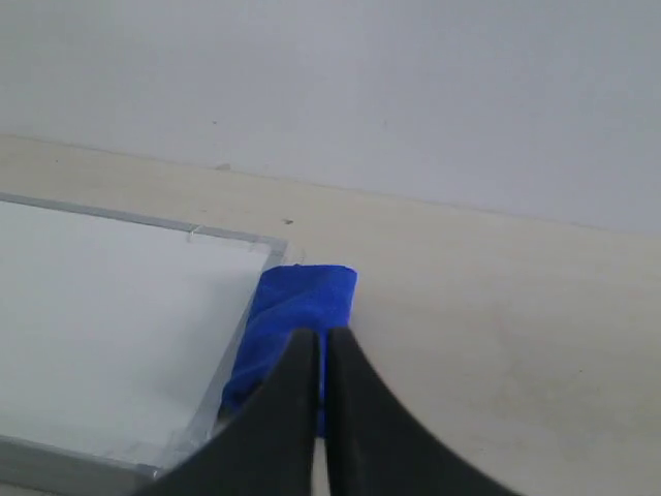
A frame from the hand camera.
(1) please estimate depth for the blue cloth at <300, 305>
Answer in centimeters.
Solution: 40.7
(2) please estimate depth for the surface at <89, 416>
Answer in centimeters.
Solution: 34.1
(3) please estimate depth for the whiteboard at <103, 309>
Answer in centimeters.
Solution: 43.5
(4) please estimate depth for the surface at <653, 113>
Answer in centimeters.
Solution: 58.2
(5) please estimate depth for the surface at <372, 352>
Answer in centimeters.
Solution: 42.7
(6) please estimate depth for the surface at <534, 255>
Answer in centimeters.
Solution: 60.5
